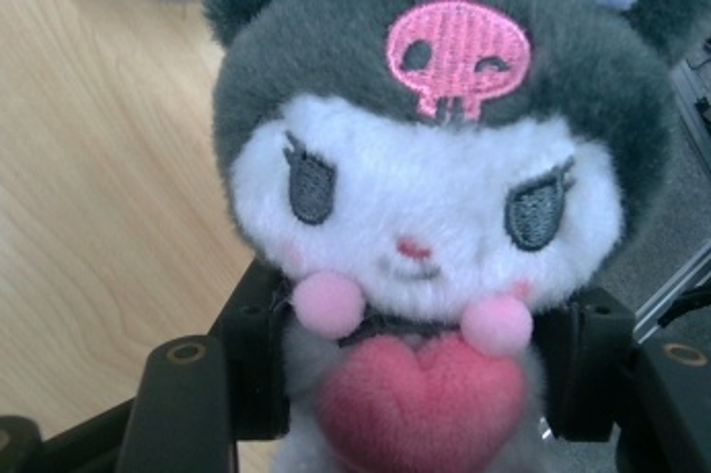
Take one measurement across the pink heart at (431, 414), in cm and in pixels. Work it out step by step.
True size ≈ 2.8 cm
Endpoints: (335, 372), (500, 445)
Apparent size = √((500 - 335)² + (445 - 372)²) = 180 px
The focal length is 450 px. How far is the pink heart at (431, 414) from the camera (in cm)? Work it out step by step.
Distance from the camera = focal length × true size / apparent size = 450 × 2.8 / 180 = 7.0 cm
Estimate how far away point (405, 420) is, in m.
0.067
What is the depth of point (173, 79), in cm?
28.5
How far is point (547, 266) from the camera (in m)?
0.070
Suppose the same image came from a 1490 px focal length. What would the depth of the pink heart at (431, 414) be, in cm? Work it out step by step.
Distance from the camera = focal length × true size / apparent size = 1490 × 2.8 / 180 = 23.2 cm
